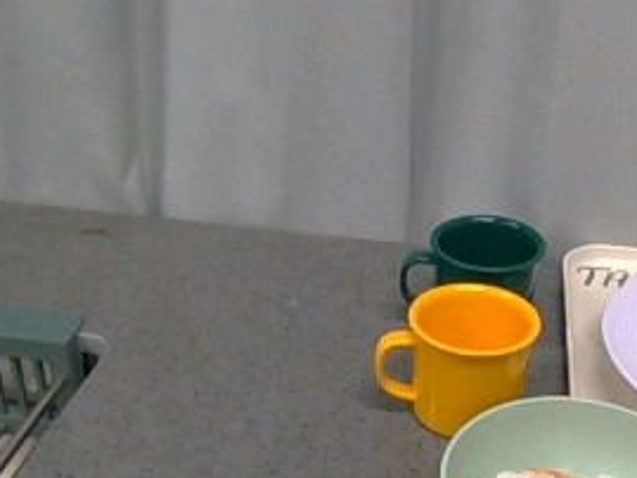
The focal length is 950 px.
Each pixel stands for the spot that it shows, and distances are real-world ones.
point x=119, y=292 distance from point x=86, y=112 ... 0.163 meters
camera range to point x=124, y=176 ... 0.809 meters
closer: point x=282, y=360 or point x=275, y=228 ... Point x=282, y=360
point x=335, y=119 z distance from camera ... 0.733 meters
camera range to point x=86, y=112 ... 0.783 meters
